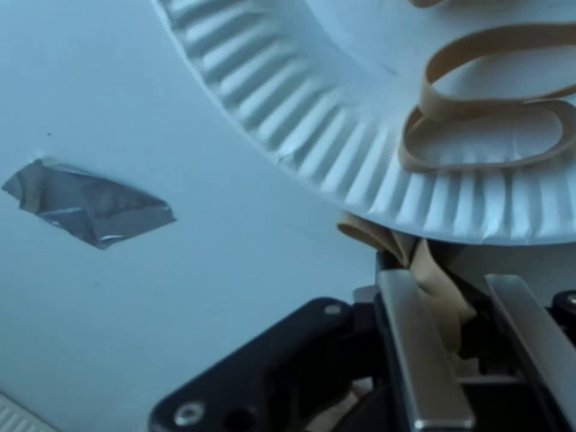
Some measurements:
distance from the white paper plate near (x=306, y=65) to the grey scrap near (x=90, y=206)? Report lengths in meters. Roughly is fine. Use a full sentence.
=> Between the white paper plate near (x=306, y=65) and the grey scrap near (x=90, y=206), the distance is 0.12 m.
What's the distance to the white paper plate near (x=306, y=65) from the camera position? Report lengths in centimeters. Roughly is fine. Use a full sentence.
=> The depth of the white paper plate near (x=306, y=65) is 15 cm.
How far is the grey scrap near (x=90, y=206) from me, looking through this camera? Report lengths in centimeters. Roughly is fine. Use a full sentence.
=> The camera is separated from the grey scrap near (x=90, y=206) by 19 cm.
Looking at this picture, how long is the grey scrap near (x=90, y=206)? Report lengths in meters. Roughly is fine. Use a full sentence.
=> Along its longest axis, the grey scrap near (x=90, y=206) measures 0.06 m.
